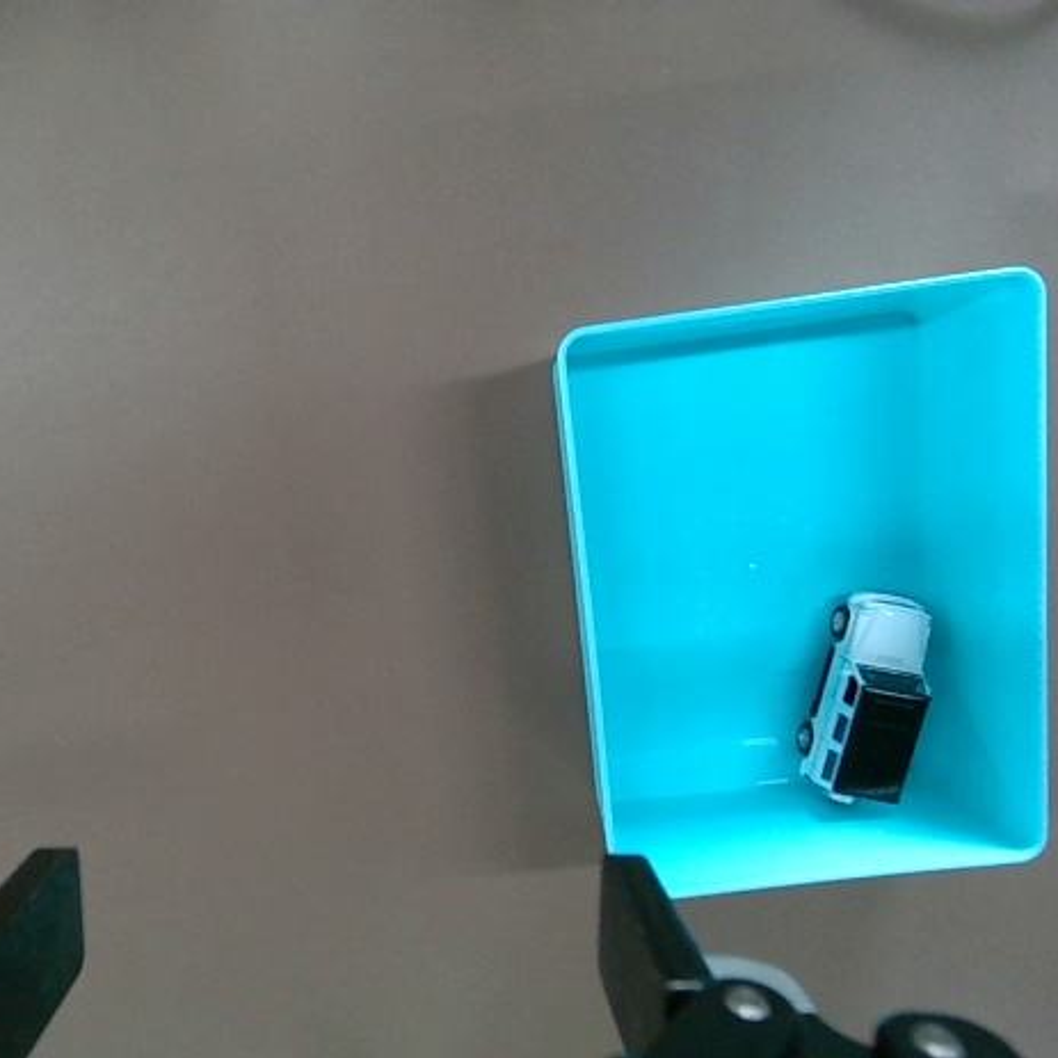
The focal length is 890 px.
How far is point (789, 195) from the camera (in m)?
0.52
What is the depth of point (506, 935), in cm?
61.5
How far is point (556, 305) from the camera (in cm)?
53.5
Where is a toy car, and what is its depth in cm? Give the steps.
Location: (855, 741)
Edge pixels: (839, 801), (897, 597)
Size in pixels = √((897 − 839)² + (801 − 597)²) = 212 px
Physical size ≈ 13.0 cm
Distance = focal length × physical size / size in pixels = 890 × 13.0 / 212 = 54.6 cm
